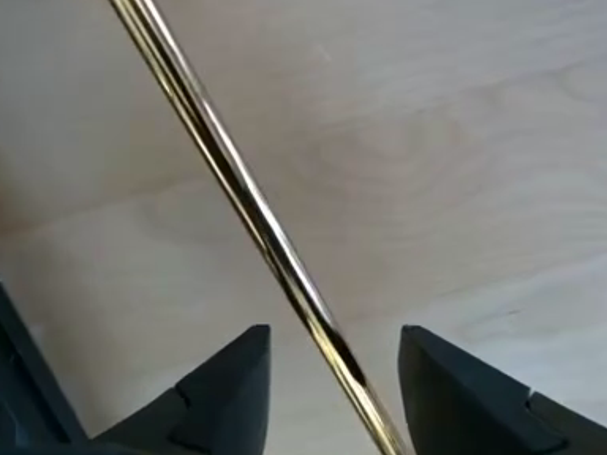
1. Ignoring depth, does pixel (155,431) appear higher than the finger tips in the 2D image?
No.
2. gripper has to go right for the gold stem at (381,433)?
Yes.
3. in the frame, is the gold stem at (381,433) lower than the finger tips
Yes.
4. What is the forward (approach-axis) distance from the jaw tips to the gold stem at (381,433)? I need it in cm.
2.2 centimetres.
